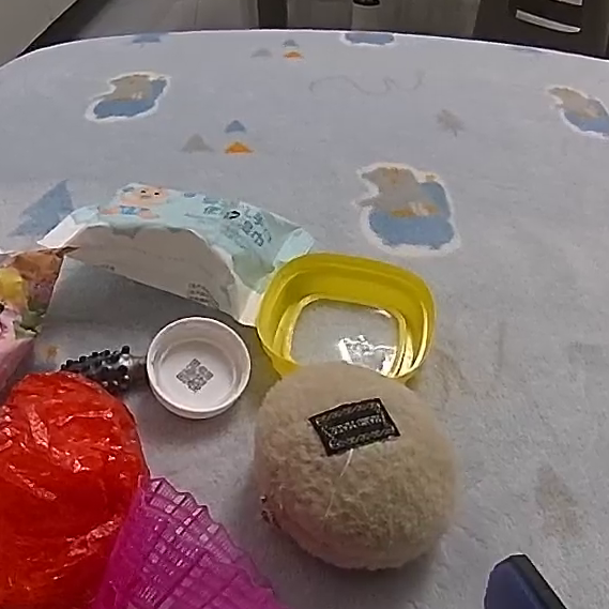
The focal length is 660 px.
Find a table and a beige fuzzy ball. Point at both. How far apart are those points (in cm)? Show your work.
Table: pixel (594, 332), depth ≈ 27.5 cm
Beige fuzzy ball: pixel (359, 476), depth ≈ 18.9 cm
Offset in the image plane ≈ 14.7 cm
Depth offset = 27.5 - 18.9 = 8.6 cm
Total distance = √(offset in the image plane² + depth offset²) = √(14.7² + 8.6²) = 17.0 cm
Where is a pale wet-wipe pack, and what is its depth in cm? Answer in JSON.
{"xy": [187, 246], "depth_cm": 27.7}
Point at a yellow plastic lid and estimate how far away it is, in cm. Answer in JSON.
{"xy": [348, 326], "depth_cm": 28.5}
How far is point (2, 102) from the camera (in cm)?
47.3
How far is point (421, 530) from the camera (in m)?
0.19
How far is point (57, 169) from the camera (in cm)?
39.3
